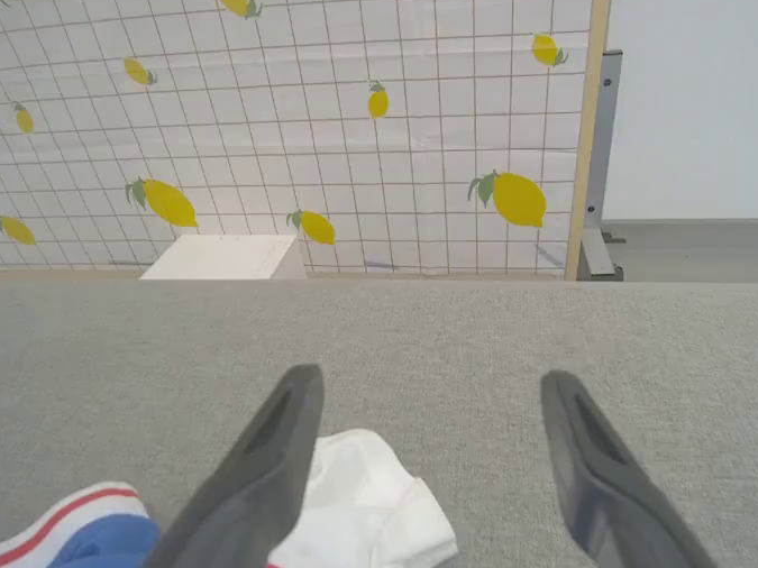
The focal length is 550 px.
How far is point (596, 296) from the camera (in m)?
0.363
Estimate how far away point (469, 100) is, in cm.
71.9
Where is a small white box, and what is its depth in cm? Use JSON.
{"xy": [210, 257], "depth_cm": 86.7}
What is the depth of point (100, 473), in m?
0.264
